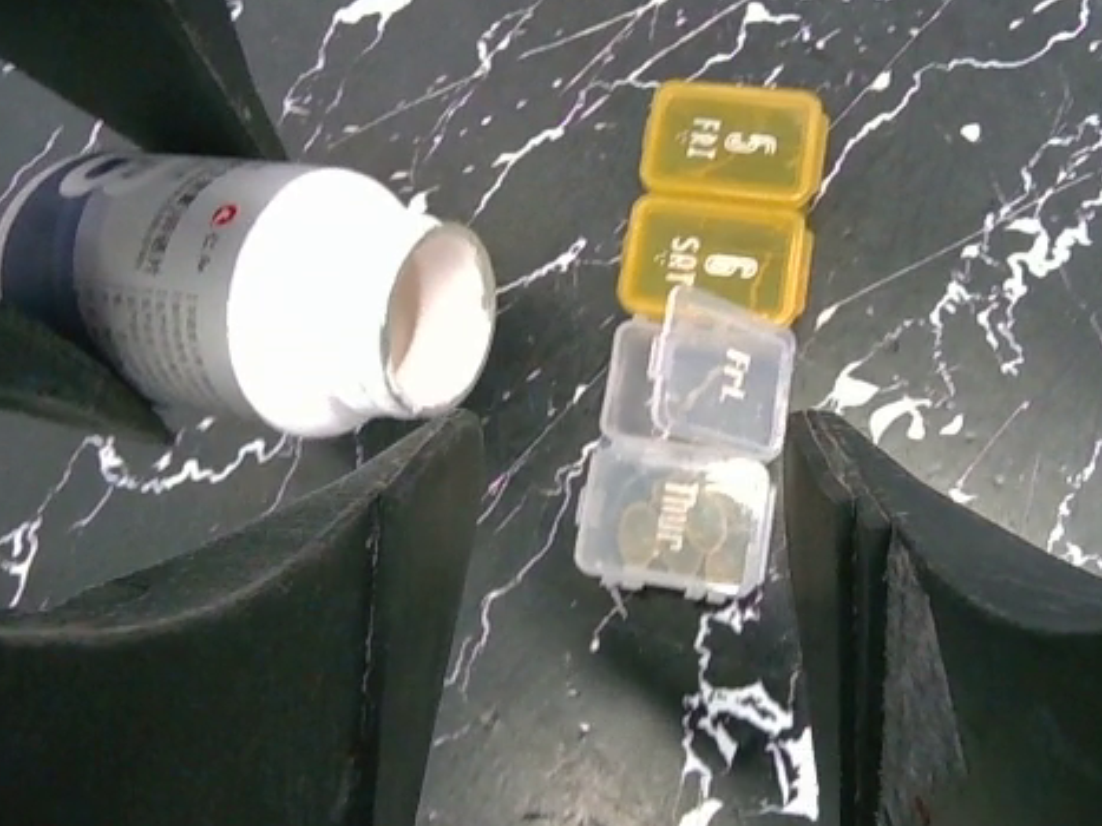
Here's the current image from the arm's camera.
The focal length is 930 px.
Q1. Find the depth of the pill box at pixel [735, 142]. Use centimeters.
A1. 21.5 centimeters.

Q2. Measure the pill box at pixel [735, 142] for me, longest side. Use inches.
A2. 1.6 inches.

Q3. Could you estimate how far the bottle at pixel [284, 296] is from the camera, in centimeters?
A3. 15.2 centimeters.

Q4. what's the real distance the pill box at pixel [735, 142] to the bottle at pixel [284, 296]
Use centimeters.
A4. 10.6 centimeters.

